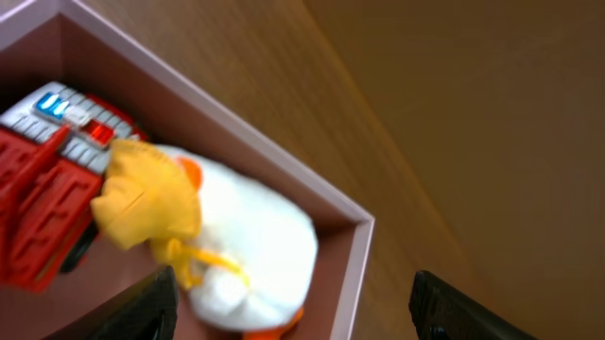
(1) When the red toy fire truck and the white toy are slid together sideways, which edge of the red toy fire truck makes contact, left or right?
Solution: Right.
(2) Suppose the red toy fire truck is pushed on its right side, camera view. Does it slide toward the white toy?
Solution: No.
